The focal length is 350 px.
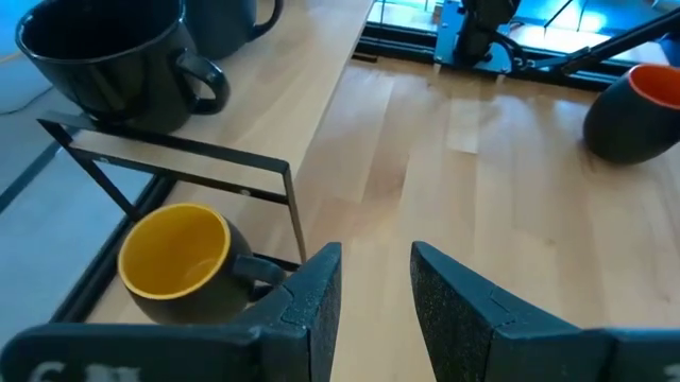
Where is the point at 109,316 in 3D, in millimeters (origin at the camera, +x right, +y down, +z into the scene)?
(-237, 125, 346)

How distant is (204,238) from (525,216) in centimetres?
37.0

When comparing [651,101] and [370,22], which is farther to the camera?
[370,22]

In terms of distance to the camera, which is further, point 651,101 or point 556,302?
point 651,101

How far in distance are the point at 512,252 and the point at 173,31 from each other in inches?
15.55

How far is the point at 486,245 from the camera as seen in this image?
1.315ft

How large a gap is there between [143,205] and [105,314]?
0.124 m

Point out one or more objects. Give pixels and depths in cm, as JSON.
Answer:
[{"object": "orange-red mug", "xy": [636, 105], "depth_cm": 40.6}, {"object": "yellow mug", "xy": [175, 260], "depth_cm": 32.0}]

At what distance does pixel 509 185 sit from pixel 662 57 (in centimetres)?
45.5

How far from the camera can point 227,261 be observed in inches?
10.83

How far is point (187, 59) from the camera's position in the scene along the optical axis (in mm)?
245

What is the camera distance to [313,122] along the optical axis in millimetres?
301

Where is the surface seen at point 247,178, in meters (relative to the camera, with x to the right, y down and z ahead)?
(-0.074, -0.012, 0.265)

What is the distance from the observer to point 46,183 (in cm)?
145.9

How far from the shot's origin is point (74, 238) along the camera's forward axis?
4.307 feet

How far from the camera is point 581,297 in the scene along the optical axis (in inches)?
14.44

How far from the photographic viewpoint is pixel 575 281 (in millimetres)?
377
